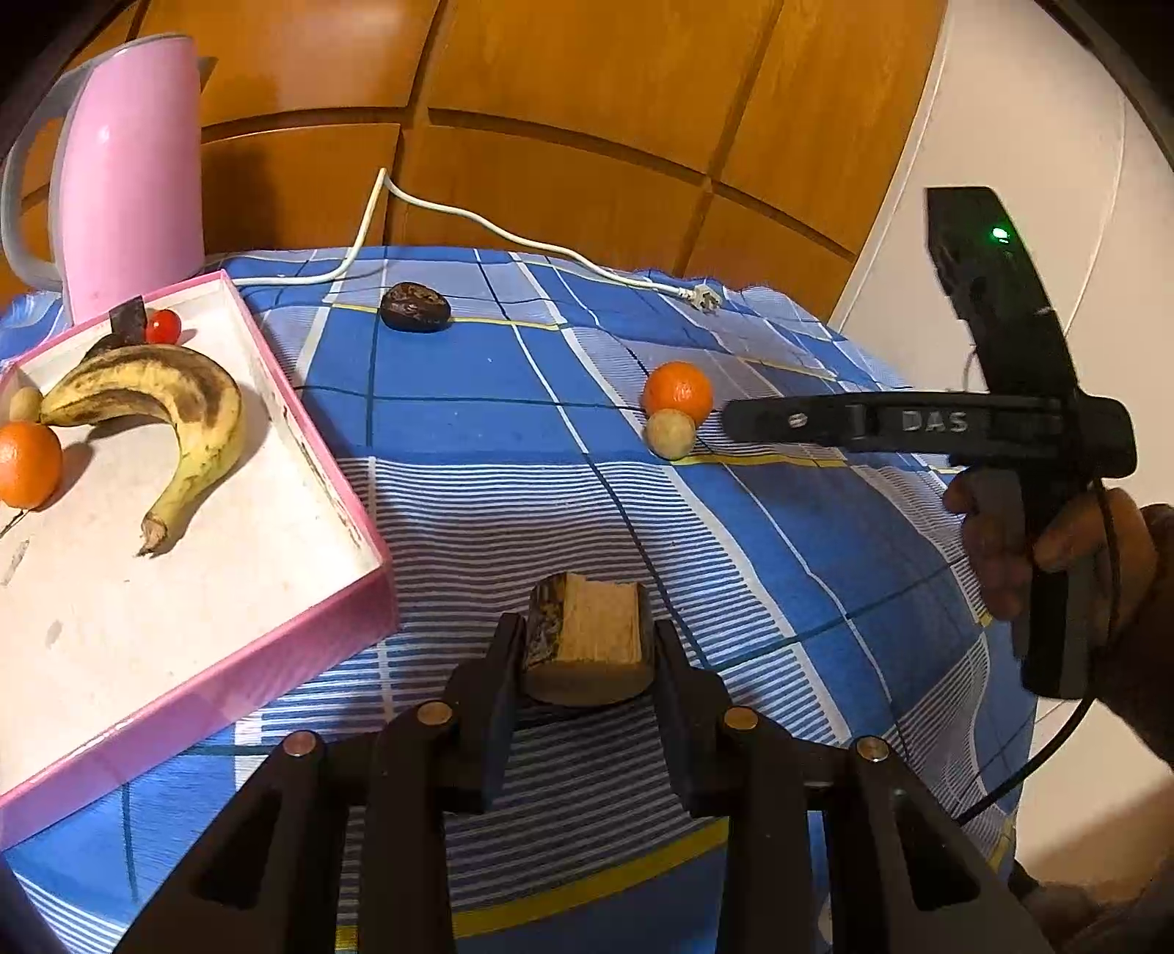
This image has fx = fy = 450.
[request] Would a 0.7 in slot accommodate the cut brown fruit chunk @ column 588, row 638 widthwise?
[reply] No.
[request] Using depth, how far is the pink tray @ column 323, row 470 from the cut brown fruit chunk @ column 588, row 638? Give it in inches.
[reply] 3.3
